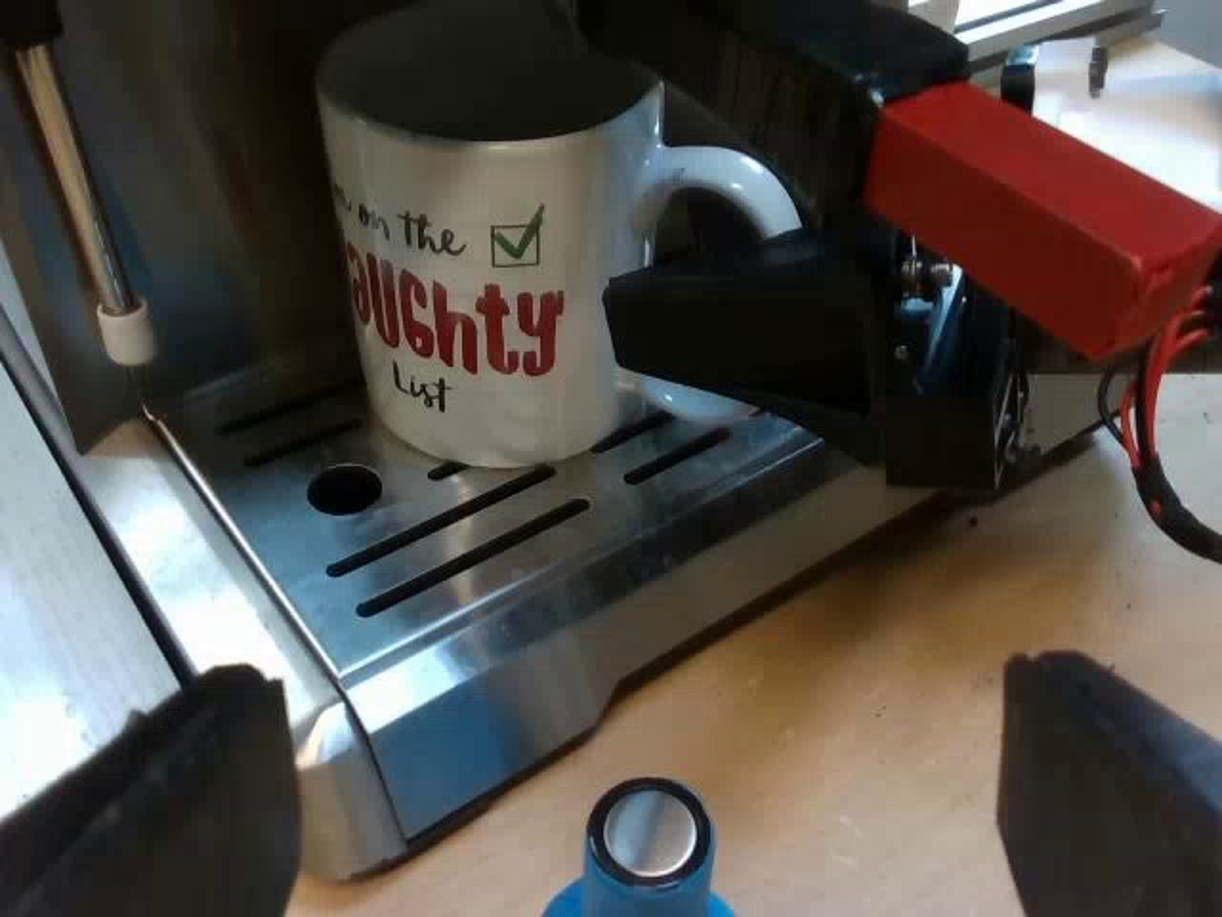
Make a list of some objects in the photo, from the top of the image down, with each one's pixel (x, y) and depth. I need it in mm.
silver espresso machine: [174, 321]; 305 mm
blue bottle: [650, 847]; 215 mm

